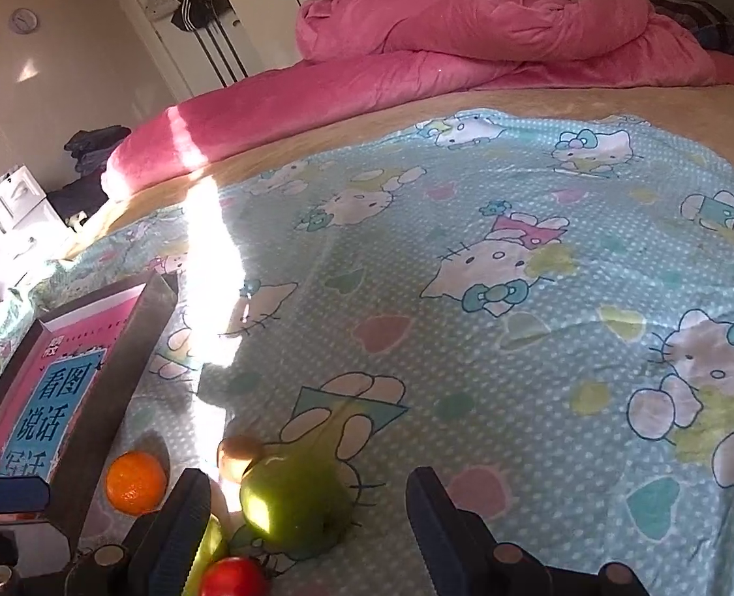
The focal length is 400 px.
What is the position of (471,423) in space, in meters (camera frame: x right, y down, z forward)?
(0.049, 0.056, 0.174)

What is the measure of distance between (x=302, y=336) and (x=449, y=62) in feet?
1.970

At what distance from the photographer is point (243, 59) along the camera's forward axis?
2773 mm

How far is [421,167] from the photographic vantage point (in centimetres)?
40.5

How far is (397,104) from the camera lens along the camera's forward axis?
67.8cm

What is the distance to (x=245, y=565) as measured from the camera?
13.6cm

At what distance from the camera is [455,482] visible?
15.3cm

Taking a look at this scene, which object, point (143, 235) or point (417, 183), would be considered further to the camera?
point (143, 235)

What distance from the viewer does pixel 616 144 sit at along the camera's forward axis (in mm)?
347

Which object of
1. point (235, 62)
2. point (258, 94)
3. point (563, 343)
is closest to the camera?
point (563, 343)

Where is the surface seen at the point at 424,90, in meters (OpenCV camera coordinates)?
(0.112, -0.375, 0.647)

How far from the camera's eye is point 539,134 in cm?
40.0

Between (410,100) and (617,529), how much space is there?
711 mm

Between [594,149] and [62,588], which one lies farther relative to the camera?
[594,149]

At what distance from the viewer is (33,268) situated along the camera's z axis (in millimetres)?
1192

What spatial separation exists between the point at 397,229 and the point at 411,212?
0.028 m

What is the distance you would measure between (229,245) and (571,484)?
371mm

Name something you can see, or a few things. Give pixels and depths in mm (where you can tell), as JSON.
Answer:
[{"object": "bed", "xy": [543, 131], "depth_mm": 396}, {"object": "round wall clock", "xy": [24, 20]}, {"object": "light-blue cartoon-cat sheet", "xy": [543, 320], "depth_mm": 208}, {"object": "crumpled pink duvet", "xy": [479, 25]}]
